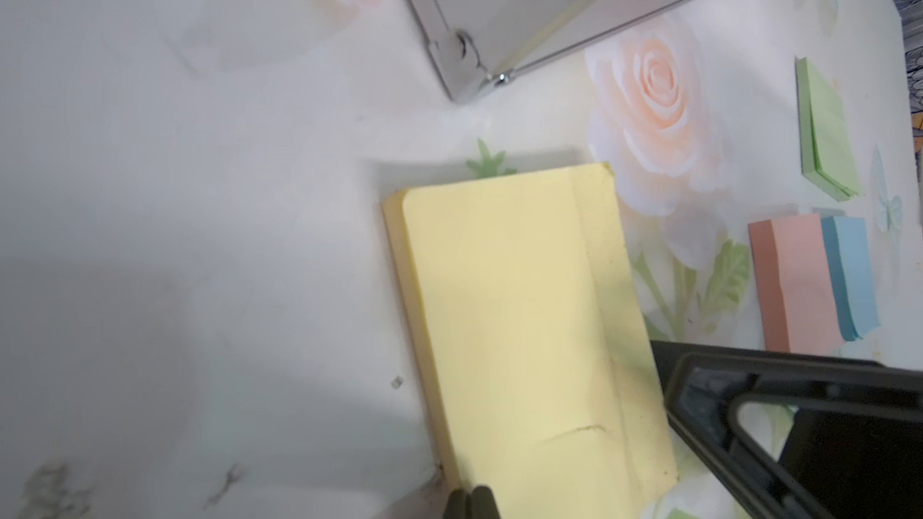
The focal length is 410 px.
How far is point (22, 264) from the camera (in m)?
0.062
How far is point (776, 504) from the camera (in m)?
0.103
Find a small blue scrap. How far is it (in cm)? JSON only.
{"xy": [844, 229], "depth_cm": 27.6}
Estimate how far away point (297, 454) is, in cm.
8.2
